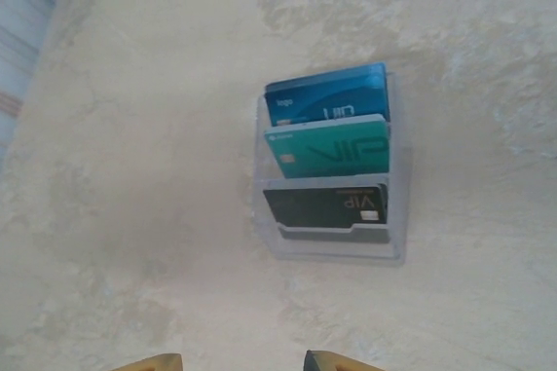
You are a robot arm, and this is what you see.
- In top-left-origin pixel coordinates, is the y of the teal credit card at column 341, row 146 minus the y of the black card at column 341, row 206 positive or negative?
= negative
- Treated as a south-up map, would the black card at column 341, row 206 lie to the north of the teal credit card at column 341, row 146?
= yes
